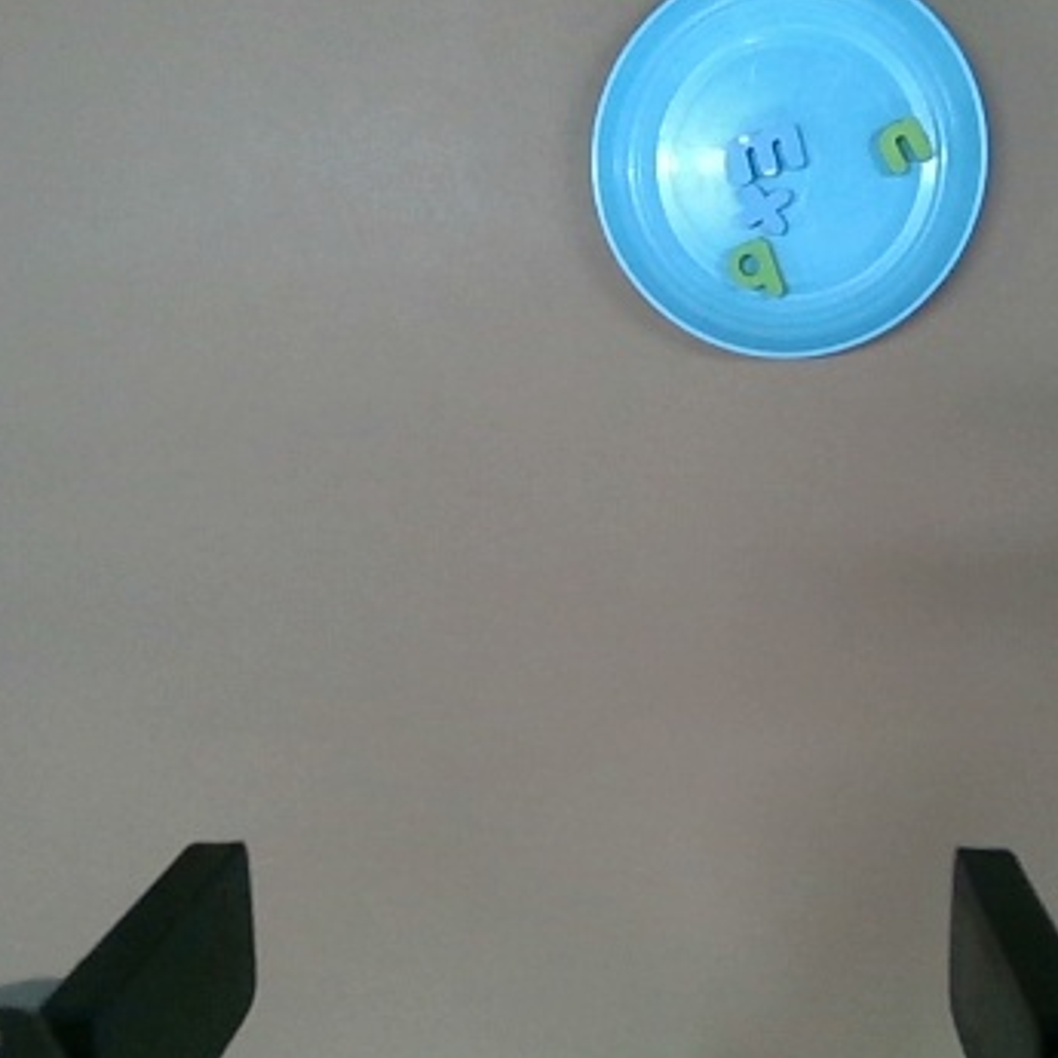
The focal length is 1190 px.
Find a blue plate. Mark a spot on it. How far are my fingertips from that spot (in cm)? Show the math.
Where the fingertips would meet: at (600, 916), depth ≈ 16.4 cm
Blue plate: at (792, 154), depth ≈ 61.9 cm
Forward = object depth - fingertip depth = 61.9 - 16.4 = 45.5 cm
Right of the fingertips ≈ 7.1 cm
Down from the fingertips ≈ -22.5 cm
Total distance = sqrt(forward^2 + right^2 + down^2) = sqrt(45.5^2 + 7.1^2 + (-22.5)^2) = 51.3 cm
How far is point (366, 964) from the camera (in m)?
0.732
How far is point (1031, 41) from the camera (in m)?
0.605
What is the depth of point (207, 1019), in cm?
13.8
